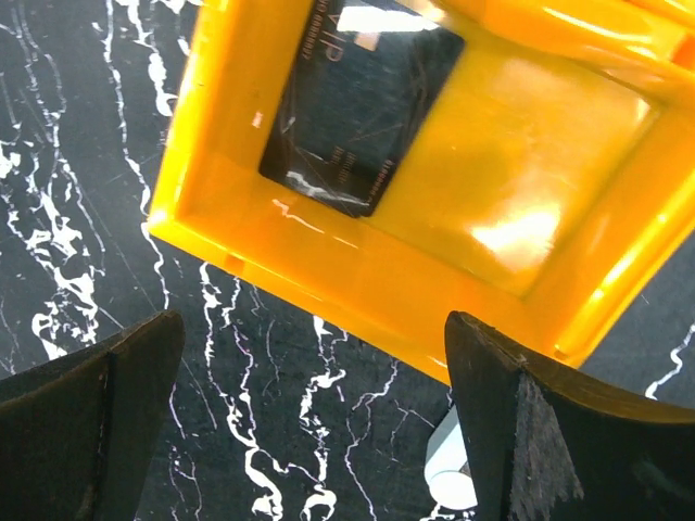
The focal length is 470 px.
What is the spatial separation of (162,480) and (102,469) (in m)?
0.29

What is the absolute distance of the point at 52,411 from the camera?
0.257ft

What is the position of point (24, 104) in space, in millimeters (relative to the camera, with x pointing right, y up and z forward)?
(-173, 84, 246)

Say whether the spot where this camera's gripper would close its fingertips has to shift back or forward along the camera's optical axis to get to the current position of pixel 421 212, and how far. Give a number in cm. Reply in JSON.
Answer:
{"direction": "forward", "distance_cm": 7.1}

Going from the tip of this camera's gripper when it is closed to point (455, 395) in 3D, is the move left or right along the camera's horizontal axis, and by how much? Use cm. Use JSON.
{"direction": "right", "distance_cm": 4.3}

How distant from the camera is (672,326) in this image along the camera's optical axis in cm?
21.8

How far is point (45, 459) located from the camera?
76 mm

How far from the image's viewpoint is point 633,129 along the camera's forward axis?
188 mm

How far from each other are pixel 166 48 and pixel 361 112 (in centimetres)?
9.8

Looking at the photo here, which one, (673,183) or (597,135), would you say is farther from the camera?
(597,135)

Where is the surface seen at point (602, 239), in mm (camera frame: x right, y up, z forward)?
(100, 8, 186)

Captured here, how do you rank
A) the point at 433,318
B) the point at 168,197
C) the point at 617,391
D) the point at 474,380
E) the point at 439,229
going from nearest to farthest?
the point at 617,391
the point at 474,380
the point at 168,197
the point at 433,318
the point at 439,229

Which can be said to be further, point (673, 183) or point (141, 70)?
point (141, 70)

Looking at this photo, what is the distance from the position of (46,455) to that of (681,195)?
189mm

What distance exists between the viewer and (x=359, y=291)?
172 mm

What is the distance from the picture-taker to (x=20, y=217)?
27.7cm

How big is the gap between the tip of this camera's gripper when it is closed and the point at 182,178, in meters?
0.06

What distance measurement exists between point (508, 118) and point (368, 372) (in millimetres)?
151

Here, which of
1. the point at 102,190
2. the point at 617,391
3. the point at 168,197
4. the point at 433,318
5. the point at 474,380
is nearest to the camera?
the point at 617,391

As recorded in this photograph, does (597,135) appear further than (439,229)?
No

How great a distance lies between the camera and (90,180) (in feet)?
0.84

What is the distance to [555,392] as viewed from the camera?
0.264 feet

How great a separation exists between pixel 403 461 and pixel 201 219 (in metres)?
0.20

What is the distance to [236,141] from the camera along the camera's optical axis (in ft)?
0.59

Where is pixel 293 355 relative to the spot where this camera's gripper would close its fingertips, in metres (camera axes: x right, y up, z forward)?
(-0.020, -0.036, 0.124)

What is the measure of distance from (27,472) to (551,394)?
0.09 meters

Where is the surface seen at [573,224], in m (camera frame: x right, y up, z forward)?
(0.099, 0.016, 0.208)
